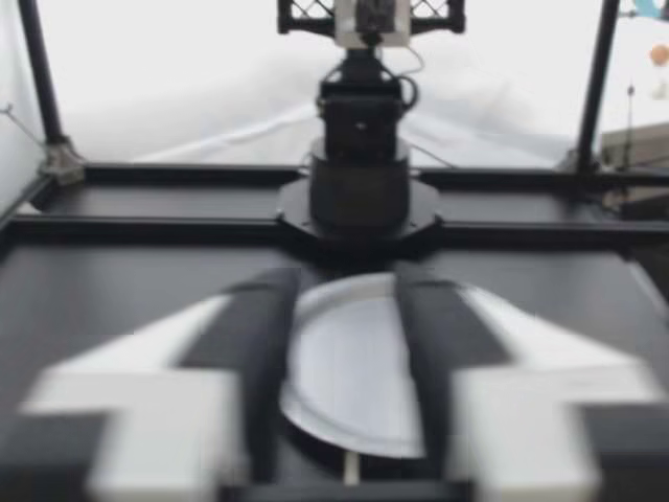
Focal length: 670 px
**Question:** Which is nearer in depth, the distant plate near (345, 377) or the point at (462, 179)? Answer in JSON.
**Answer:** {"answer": "distant plate near (345, 377)"}

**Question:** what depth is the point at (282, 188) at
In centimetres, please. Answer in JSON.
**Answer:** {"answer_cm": 82.0}

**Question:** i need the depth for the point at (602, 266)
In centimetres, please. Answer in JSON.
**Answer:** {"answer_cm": 72.9}

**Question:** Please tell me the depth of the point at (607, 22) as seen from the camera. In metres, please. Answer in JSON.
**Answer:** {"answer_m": 0.817}

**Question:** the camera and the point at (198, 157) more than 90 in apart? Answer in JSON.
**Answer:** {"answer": false}

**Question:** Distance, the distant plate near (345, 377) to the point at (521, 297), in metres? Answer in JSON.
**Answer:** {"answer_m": 0.216}

